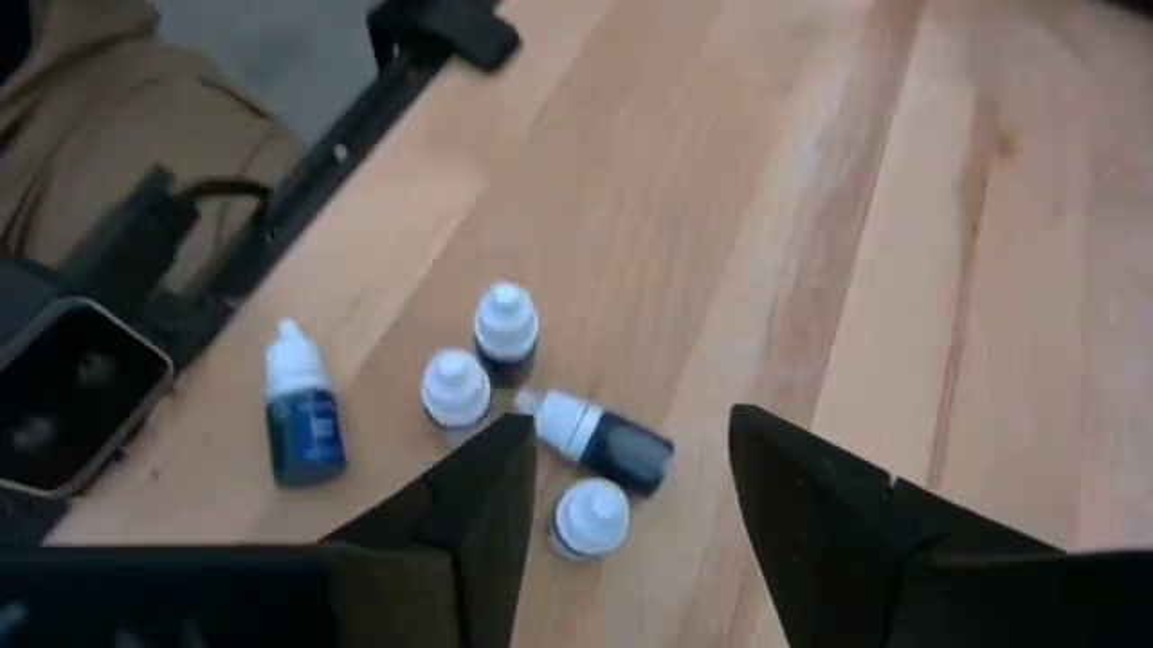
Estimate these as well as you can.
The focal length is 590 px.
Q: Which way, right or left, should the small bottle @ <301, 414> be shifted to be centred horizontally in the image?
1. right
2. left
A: 1
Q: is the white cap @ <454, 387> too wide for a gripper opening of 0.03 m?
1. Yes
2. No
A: 2
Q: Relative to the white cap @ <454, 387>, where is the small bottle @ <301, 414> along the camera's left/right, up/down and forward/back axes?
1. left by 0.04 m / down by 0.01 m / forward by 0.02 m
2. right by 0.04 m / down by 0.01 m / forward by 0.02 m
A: 1
